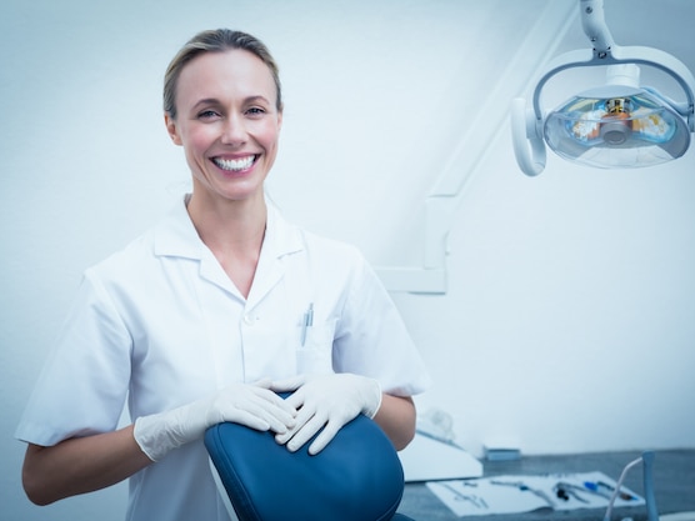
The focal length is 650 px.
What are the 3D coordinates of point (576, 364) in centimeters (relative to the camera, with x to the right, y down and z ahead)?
(71, 32, 200)

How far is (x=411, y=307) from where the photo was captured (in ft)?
6.27

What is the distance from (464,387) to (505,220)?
51 centimetres

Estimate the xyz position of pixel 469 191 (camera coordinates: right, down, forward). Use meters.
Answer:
(0.36, -0.20, 1.90)

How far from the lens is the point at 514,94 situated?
158 cm

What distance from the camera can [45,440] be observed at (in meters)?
1.03

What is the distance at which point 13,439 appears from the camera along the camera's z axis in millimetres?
1726

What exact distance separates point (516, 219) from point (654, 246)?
1.50ft

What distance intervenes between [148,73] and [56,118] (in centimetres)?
26

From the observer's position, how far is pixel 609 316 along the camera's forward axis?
2005 mm

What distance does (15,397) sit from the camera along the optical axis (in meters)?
1.72

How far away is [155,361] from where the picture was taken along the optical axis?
1088mm

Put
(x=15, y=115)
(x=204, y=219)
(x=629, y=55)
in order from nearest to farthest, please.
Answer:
(x=629, y=55)
(x=204, y=219)
(x=15, y=115)

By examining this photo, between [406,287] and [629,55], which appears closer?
[629,55]

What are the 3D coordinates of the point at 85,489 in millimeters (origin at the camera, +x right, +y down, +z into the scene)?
(-420, 367, 1053)

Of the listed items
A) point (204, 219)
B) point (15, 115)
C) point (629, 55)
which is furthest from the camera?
point (15, 115)

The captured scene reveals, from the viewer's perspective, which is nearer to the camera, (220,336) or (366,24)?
(220,336)

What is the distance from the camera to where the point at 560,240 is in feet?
6.43

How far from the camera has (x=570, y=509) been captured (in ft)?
4.96

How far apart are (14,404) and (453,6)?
161 centimetres

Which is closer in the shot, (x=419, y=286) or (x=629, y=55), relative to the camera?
(x=629, y=55)

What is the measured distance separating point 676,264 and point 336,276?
1296mm

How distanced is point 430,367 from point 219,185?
1022mm
